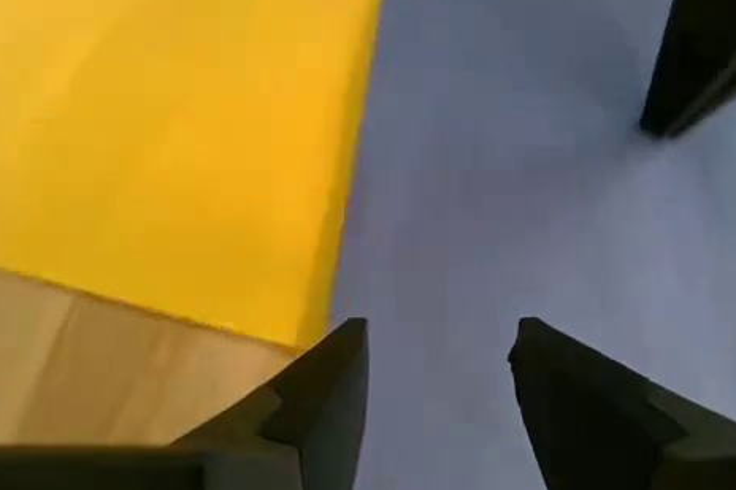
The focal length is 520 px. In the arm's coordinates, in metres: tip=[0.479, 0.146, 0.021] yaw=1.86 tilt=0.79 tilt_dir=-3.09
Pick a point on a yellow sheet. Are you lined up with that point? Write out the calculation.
Yellow sheet: pixel (129, 99)
Where the gripper would land if lowered vertically: (409, 369)
Error right in the image ≈ -0.084 m
Error up in the image ≈ 0.074 m
Image right, in the arm's axes = (cos(yaw), sin(yaw)) = (cos(1.86), sin(1.86)) = (-0.285, 0.958)
Image up, in the arm's axes = (-sin(yaw), cos(yaw)) = (-0.958, -0.285)
Move = error right · image right + error up · image up = -0.084 · (-0.285, 0.958) + 0.074 · (-0.958, -0.285) = (-0.047, -0.102) m
Target = tip + move = (0.479, 0.146) + (-0.047, -0.102) = (0.432, 0.044) m
Distance to move = √((-0.047)² + (-0.102)²) = 0.112 m
Lined up (within 0.02 m)? 0.112 ≥ 0.02, so no
